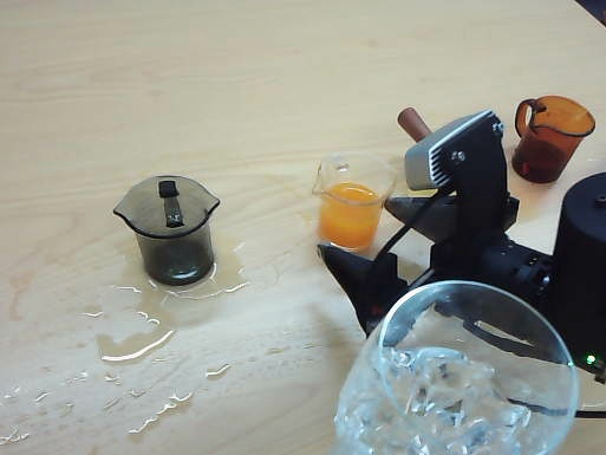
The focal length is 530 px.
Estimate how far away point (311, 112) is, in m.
0.546
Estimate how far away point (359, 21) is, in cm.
66.0
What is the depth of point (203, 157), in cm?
49.0
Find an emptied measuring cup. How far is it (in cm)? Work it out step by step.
Location: (168, 209)
Endpoints: (151, 177), (204, 275)
Apparent span = sqrt((204 - 151)^2 + (275 - 177)^2) = 111 px
Physical span ≈ 8.0 cm
Distance = focal length * physical span / apparent span = 530 * 8.0 / 111 = 38.2 cm
